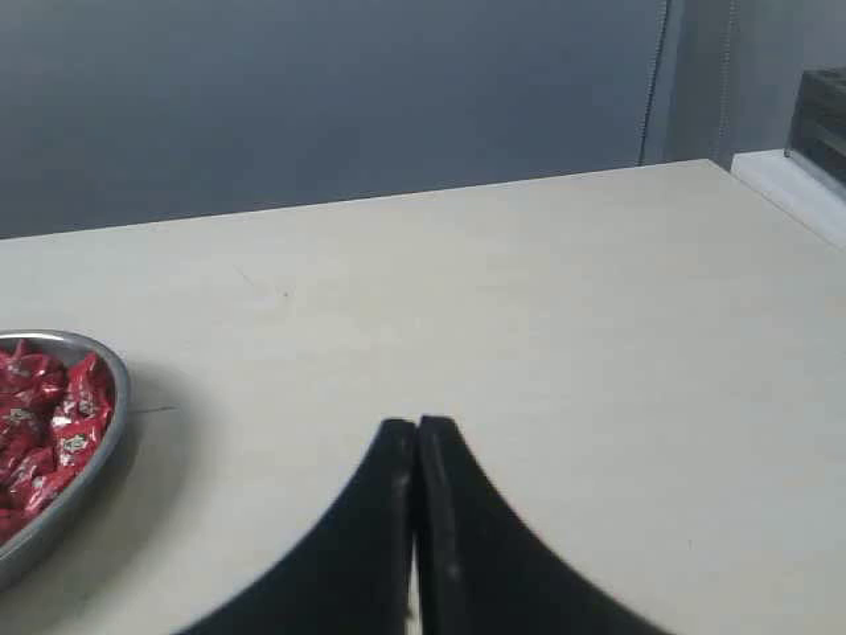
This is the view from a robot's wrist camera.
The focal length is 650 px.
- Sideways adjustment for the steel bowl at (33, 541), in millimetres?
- Left by 177mm
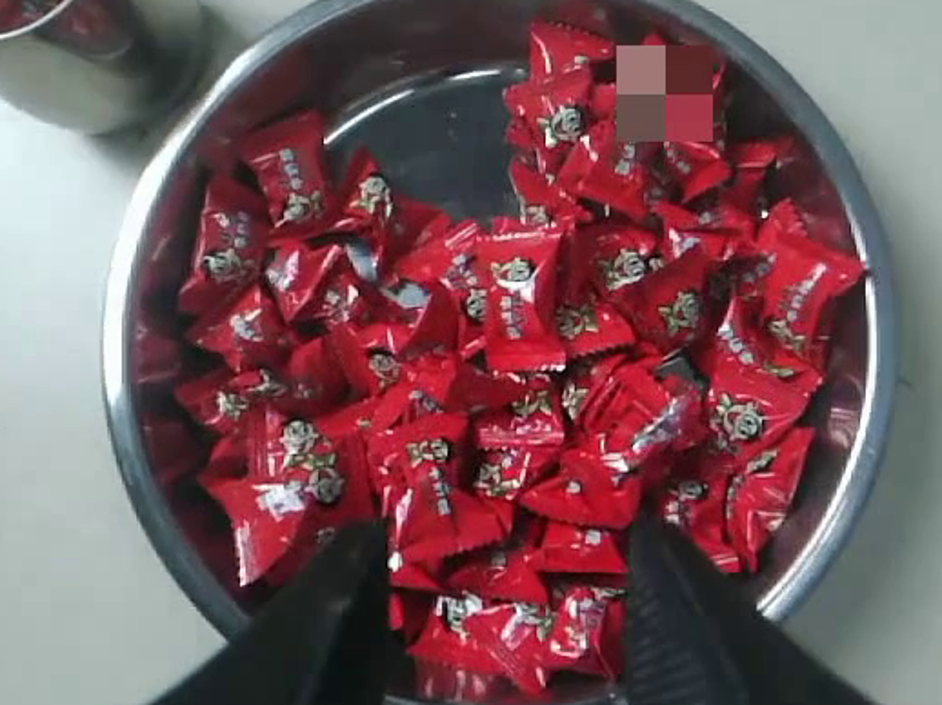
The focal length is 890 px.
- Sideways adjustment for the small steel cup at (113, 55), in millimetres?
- Left by 116mm
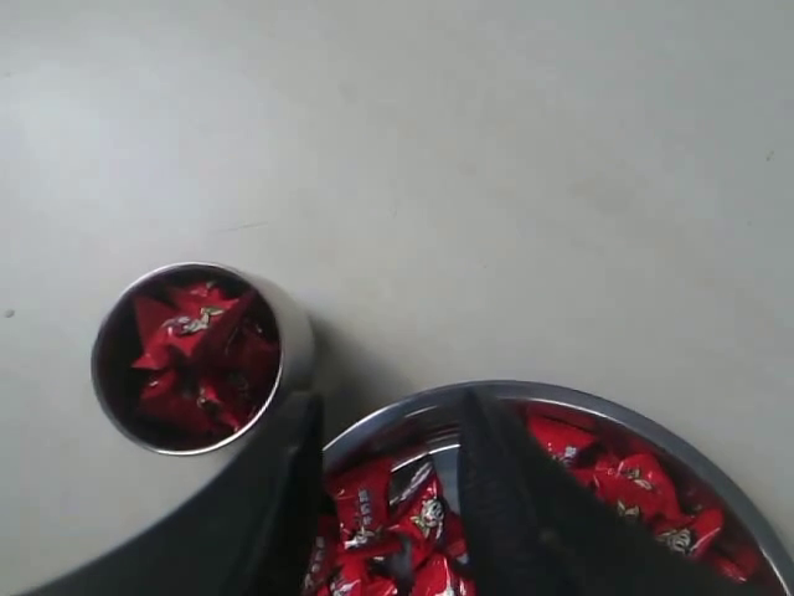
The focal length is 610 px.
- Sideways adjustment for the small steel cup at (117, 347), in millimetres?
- Left by 95mm
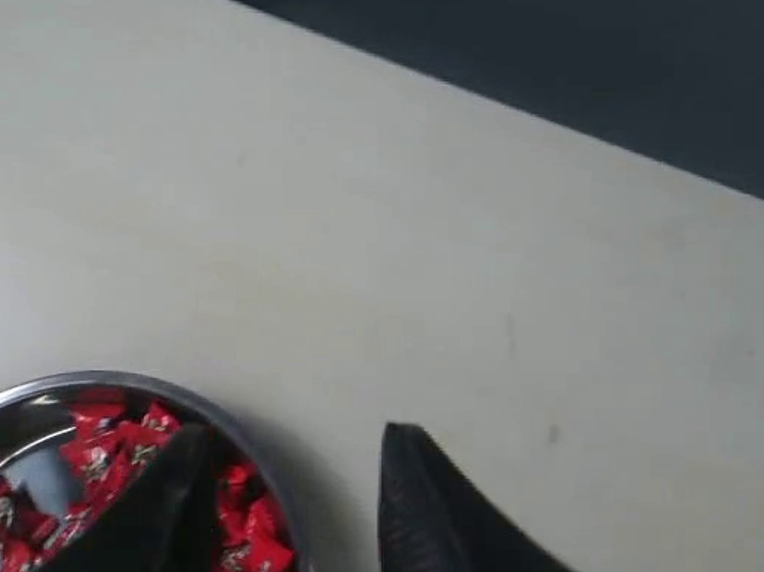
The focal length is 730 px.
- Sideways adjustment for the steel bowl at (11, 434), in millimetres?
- Left by 151mm
